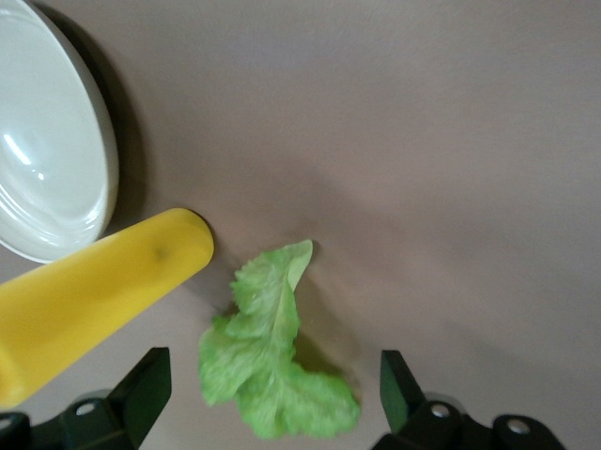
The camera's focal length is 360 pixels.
A rope from the camera is just long enough to reach the yellow squeeze bottle @ (59, 308). Would it reach the lettuce leaf too?
No.
Looking from the camera, where would a wedge on the lettuce leaf stop it from drifting sideways into the yellow squeeze bottle @ (59, 308), right or left?
Left.
Cutting a taut straight cable from the camera to each object, which object, the yellow squeeze bottle @ (59, 308) or the lettuce leaf, gets the longer cable?
The lettuce leaf.
A lid slides in horizontally and hides the yellow squeeze bottle @ (59, 308) only after hiding the lettuce leaf. From which side of the image does it enter: left or right?
Right.
Would nudging the camera rightward bring the plate @ (59, 168) closer to the middle of the view?
No.
